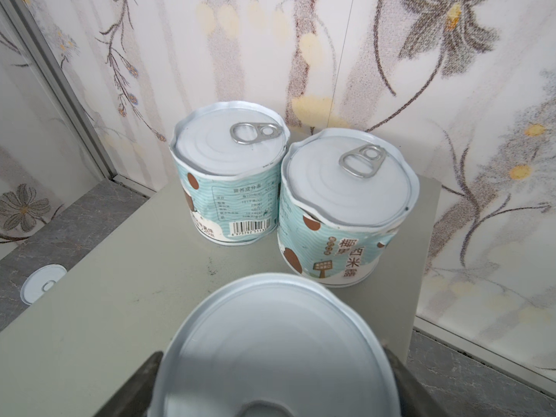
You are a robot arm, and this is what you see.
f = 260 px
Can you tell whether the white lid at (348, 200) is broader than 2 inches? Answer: Yep.
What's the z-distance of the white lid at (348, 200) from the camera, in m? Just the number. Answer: 0.136
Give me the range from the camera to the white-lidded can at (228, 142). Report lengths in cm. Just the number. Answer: 16.2
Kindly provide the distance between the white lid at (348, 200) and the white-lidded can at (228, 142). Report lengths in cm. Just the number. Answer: 8.0
